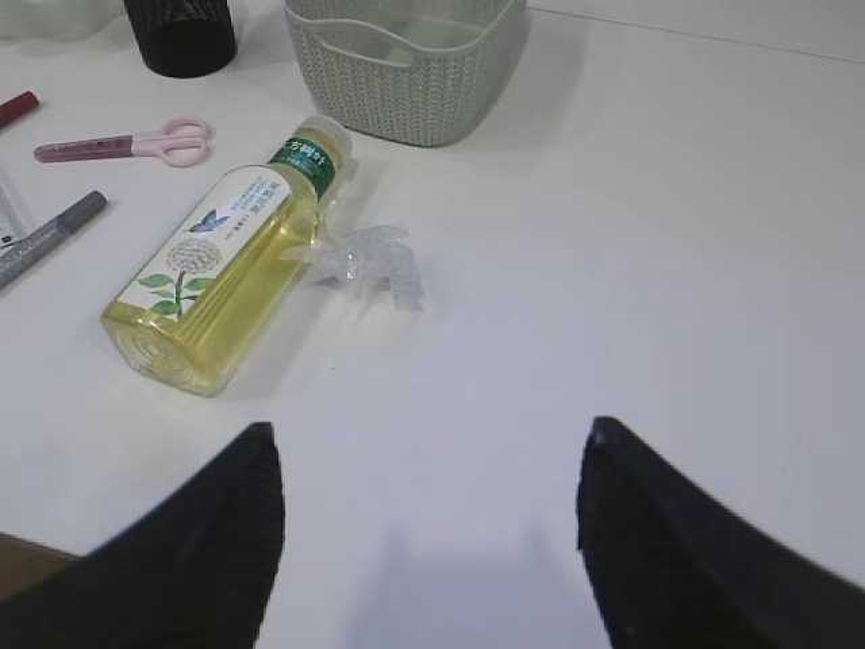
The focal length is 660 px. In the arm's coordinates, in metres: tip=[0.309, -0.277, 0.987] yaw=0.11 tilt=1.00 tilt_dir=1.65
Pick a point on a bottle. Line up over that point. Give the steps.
Bottle: pixel (184, 323)
Spot straight below the gripper: (394, 616)
Offset right in the picture ≈ -0.109 m
Offset up in the picture ≈ 0.129 m
Picture right, in the arm's axes = (cos(yaw), sin(yaw)) = (cos(0.11), sin(0.11)) = (0.994, 0.110)
Picture up, in the arm's axes = (-sin(yaw), cos(yaw)) = (-0.110, 0.994)
Move = offset right × picture right + offset up × picture up = -0.109 × (0.994, 0.110) + 0.129 × (-0.110, 0.994) = (-0.123, 0.116) m
New position = tip + move = (0.309, -0.277) + (-0.123, 0.116) = (0.186, -0.161) m
Length of the move = √((-0.123)² + 0.116²) = 0.169 m
Lined up already (within 0.02 m)? 0.169 ≥ 0.02, so no
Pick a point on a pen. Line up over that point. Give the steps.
Pen: pixel (31, 249)
Spot straight below the gripper: (394, 616)
Offset right in the picture ≈ -0.235 m
Offset up in the picture ≈ 0.217 m
Picture right, in the arm's axes = (cos(yaw), sin(yaw)) = (cos(0.11), sin(0.11)) = (0.994, 0.110)
Picture up, in the arm's axes = (-sin(yaw), cos(yaw)) = (-0.110, 0.994)
Move = offset right × picture right + offset up × picture up = -0.235 × (0.994, 0.110) + 0.217 × (-0.110, 0.994) = (-0.257, 0.190) m
New position = tip + move = (0.309, -0.277) + (-0.257, 0.190) = (0.052, -0.087) m
Length of the move = √((-0.257)² + 0.190²) = 0.320 m
Lined up already (within 0.02 m)? 0.320 ≥ 0.02, so no
